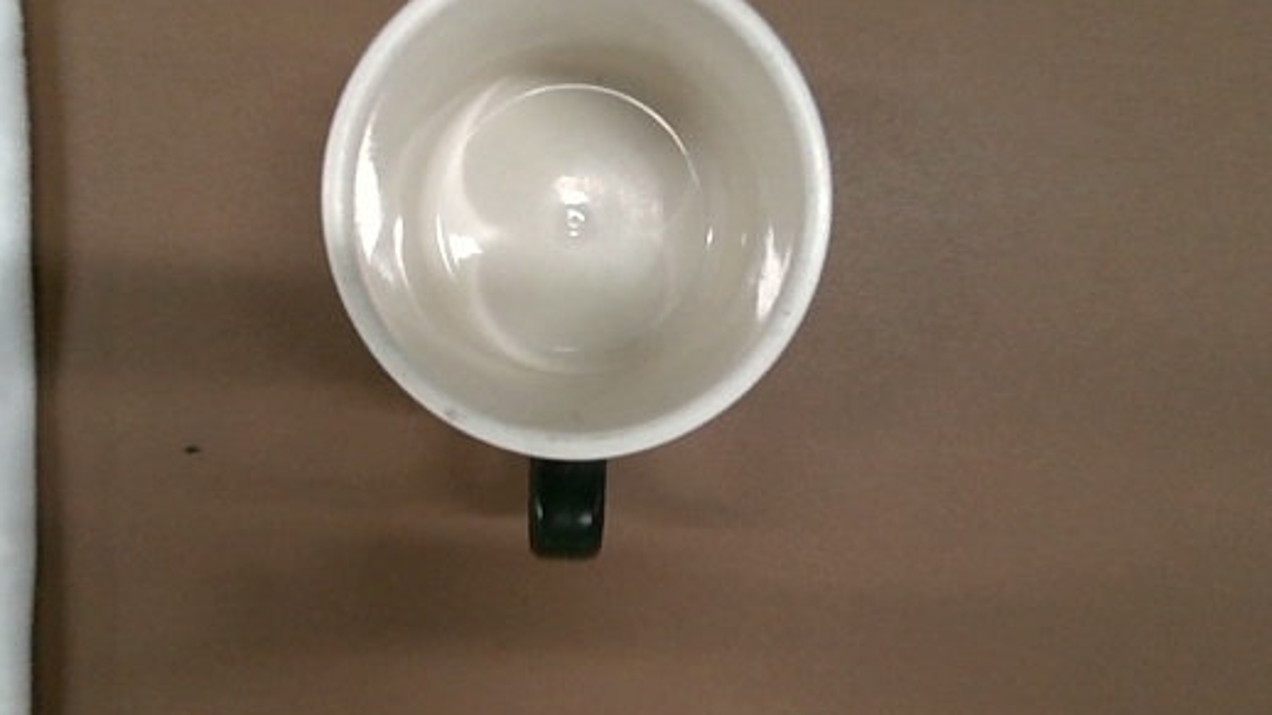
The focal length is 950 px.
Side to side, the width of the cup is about 95 millimeters.
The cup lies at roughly 247 millimeters from the camera.
